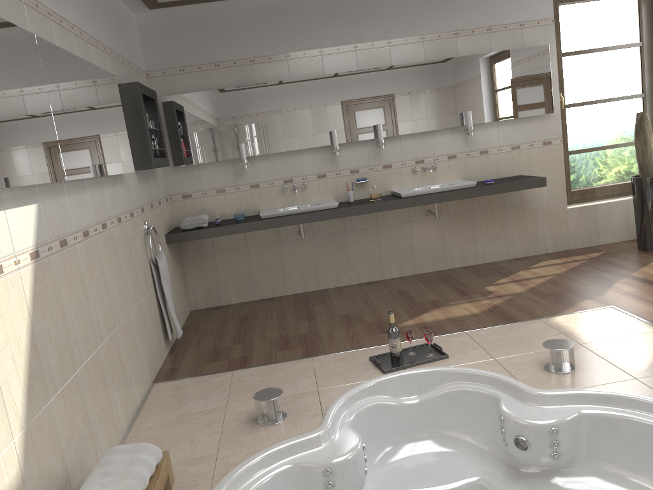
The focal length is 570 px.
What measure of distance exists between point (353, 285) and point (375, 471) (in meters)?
2.48

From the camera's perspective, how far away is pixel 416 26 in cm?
497

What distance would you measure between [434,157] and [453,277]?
3.61ft

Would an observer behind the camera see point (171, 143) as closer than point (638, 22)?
Yes

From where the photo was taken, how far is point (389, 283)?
5.13m

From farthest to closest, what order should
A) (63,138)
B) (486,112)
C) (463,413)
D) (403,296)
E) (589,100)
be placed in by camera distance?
1. (589,100)
2. (486,112)
3. (403,296)
4. (463,413)
5. (63,138)

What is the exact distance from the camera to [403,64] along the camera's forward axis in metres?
4.93

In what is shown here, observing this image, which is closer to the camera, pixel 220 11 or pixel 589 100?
pixel 220 11

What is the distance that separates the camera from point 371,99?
4.95 m

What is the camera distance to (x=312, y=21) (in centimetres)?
489

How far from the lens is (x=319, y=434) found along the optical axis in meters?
2.58

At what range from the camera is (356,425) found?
2.86 m

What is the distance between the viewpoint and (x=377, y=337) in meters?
3.76

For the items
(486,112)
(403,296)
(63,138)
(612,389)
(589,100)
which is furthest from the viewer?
(589,100)

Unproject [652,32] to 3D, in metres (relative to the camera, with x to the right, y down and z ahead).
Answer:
(3.07, -2.00, 5.34)

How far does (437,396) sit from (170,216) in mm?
2904

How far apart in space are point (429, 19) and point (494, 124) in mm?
1099

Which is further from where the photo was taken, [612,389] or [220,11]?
[220,11]

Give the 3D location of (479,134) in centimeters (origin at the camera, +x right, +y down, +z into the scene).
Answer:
(140, -101, 517)

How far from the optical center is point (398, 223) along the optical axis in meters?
5.24

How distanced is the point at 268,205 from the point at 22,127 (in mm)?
3097

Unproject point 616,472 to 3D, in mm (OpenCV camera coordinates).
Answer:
(1307, 1023, 2544)

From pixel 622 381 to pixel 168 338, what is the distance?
2.94 metres
